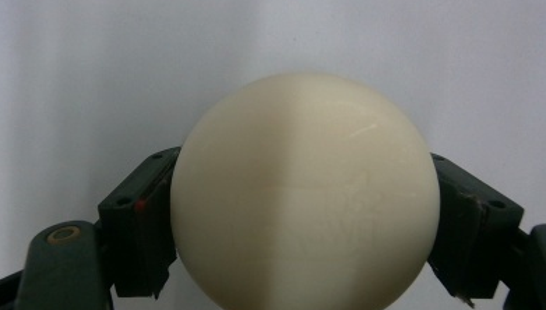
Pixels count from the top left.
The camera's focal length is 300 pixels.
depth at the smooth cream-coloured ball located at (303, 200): 6.7 cm
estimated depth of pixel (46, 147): 10.5 cm
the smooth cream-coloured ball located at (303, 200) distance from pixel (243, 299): 2.8 cm
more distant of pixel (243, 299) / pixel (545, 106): Pixel (545, 106)
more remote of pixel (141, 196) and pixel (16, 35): Pixel (16, 35)
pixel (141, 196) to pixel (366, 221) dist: 5.2 cm
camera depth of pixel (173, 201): 7.6 cm
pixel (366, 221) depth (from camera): 6.8 cm
